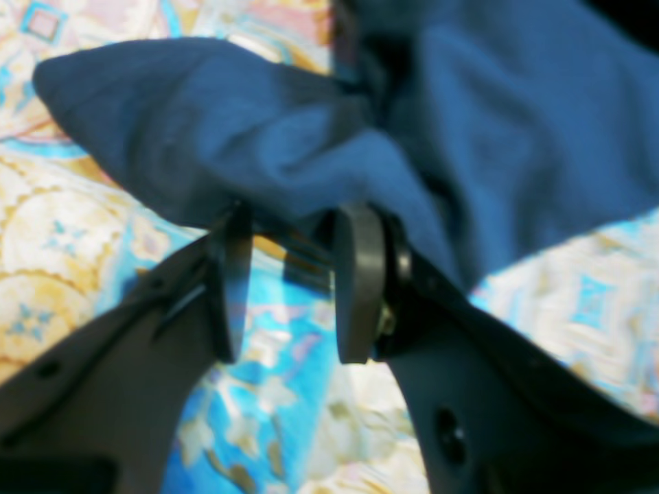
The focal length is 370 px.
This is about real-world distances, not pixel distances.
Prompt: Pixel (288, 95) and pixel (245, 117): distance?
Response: ~2.4 cm

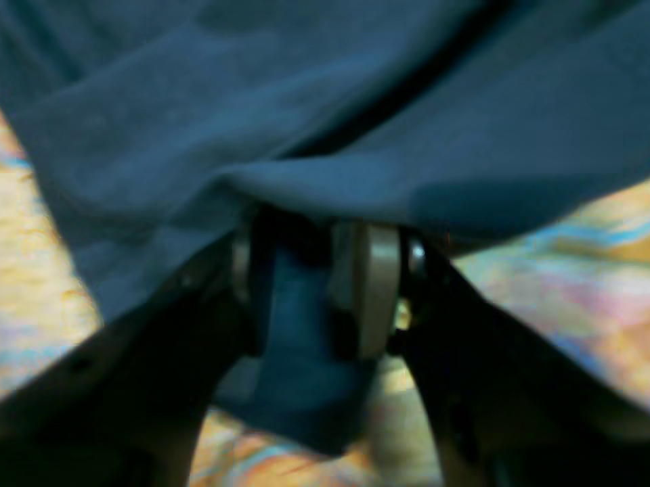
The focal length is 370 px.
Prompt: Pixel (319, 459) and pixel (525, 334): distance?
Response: ~11.2 cm

